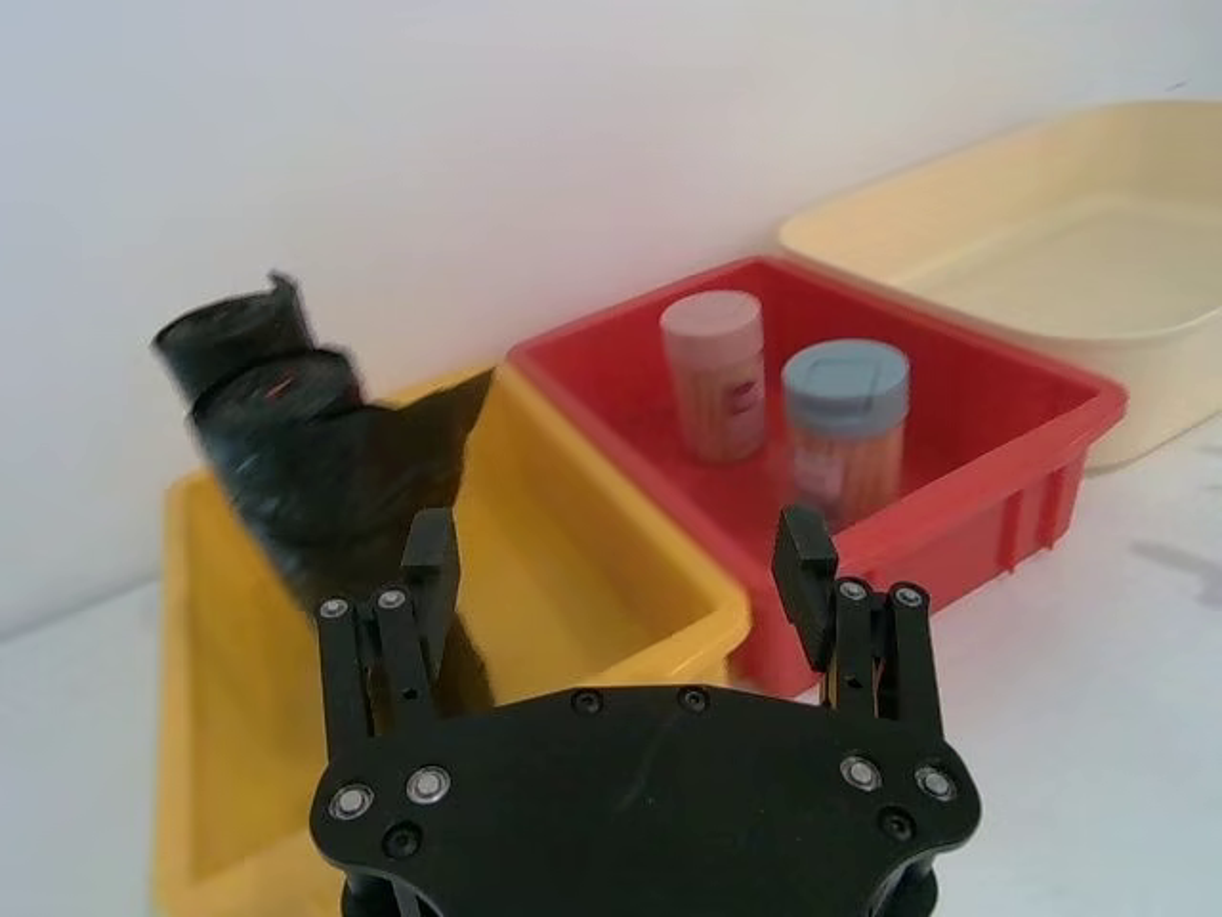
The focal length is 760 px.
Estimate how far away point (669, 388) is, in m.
0.473
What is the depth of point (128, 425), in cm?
39.5
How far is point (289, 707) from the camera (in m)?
0.323
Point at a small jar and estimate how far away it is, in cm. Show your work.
Pixel: (846, 386)
Edges: (791, 435), (902, 435)
Size in pixels = 902 - 791 = 111 px
Physical size ≈ 4.4 cm
Distance = focal length × physical size / size in pixels = 760 × 4.4 / 111 = 30.1 cm
